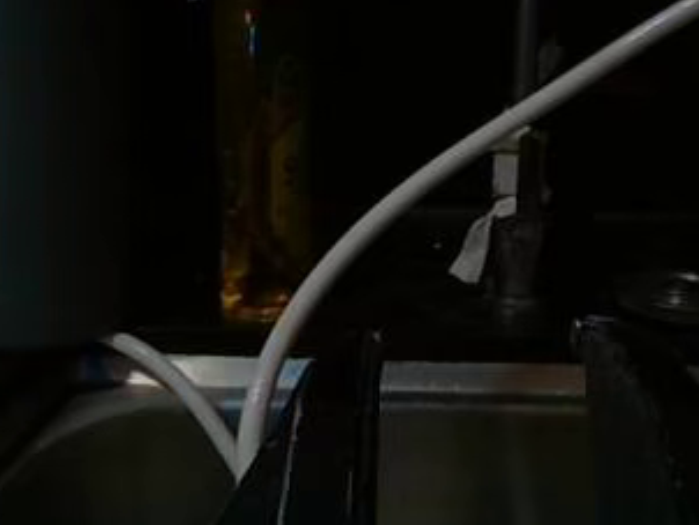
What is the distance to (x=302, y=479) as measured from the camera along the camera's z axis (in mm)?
76

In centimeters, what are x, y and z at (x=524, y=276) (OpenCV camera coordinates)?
(10.2, 0.7, 54.3)

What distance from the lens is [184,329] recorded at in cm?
56.0

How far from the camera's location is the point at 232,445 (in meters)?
0.521

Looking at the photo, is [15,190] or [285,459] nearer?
[285,459]

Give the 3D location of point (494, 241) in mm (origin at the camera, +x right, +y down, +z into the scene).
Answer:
(84, -13, 539)

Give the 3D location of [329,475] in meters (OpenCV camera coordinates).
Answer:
(-0.002, 0.017, 0.077)

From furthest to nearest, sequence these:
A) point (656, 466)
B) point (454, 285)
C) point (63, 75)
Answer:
point (454, 285), point (63, 75), point (656, 466)

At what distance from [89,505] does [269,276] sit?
0.536ft

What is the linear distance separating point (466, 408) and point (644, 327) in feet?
0.420

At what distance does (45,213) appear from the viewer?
51.0 centimetres

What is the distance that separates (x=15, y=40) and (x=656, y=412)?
0.460 meters

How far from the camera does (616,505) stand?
8.7cm

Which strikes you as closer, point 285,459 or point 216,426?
point 285,459

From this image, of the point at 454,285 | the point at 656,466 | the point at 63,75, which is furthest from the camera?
the point at 454,285

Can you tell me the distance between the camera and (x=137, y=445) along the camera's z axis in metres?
0.518

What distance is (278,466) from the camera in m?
0.078

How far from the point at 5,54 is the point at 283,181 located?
0.164 metres

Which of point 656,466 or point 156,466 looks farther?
point 156,466

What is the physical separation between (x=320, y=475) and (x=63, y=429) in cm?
45.3

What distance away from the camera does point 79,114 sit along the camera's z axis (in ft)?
1.650

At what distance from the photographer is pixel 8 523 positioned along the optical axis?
0.443 meters

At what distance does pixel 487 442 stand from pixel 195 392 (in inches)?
6.42
